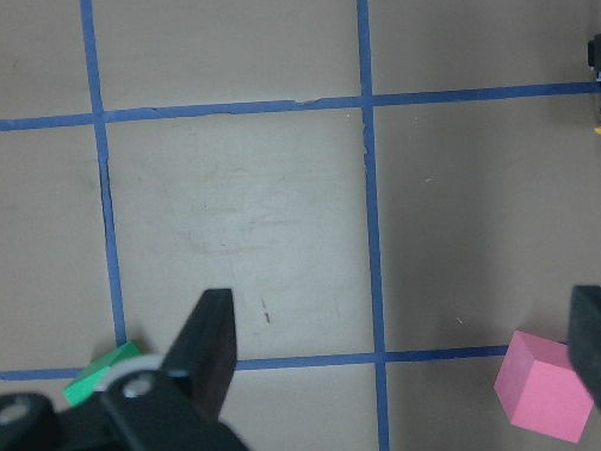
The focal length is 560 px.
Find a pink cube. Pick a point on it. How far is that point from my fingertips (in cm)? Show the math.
Where the fingertips would meet: pixel (401, 298), depth ≈ 15.9 cm
Pink cube: pixel (544, 396), depth ≈ 45.6 cm
Ahead = object depth − fingertip depth = 45.6 − 15.9 = 29.7 cm
Right of the fingertips ≈ 13.8 cm
Down from the fingertips ≈ 15.3 cm
Straight-line distance = √(ahead² + right² + down²) = √(29.7² + 13.8² + 15.3²) = 36.1 cm
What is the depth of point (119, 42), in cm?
48.6
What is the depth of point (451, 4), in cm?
48.3
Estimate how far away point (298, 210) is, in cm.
50.3
